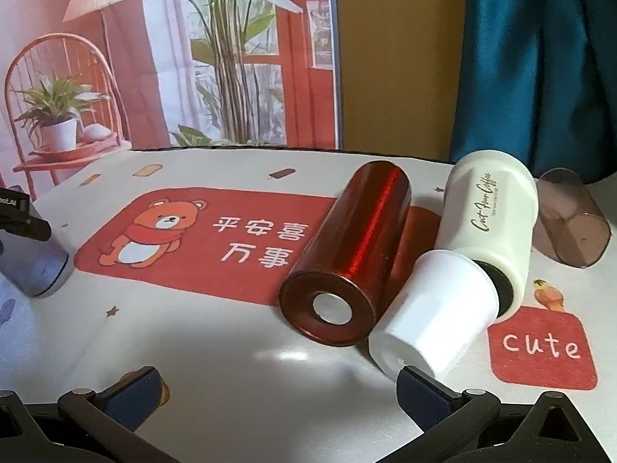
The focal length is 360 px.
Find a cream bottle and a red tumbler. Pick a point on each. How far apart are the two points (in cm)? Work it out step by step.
Cream bottle: at (490, 217), depth ≈ 20.5 cm
Red tumbler: at (350, 256), depth ≈ 21.4 cm
Gap in the image plane ≈ 9.9 cm
Depth gap = 21.4 - 20.5 = 0.9 cm
Straight-line distance = √(gap in the image plane² + depth gap²) = √(9.9² + 0.9²) = 9.9 cm
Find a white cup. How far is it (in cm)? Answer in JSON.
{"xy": [437, 309], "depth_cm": 17.6}
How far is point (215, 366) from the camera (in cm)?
22.4
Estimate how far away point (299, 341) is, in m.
0.23
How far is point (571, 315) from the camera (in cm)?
22.0
